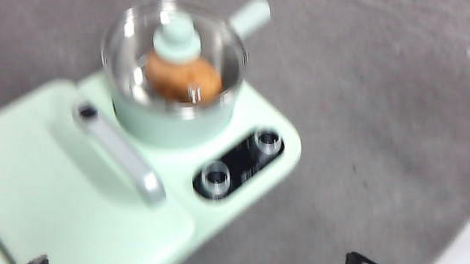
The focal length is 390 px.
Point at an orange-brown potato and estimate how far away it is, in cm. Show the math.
Pixel: (169, 78)
Endpoints: (145, 74), (221, 83)
Apparent size = sqrt((221 - 145)^2 + (83 - 74)^2) = 77 px
True size ≈ 8.5 cm
Distance from the camera = focal length * true size / apparent size = 390 * 8.5 / 77 = 43.1 cm
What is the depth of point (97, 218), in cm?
40.2
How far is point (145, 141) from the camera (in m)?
0.469
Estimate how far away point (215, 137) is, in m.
0.486
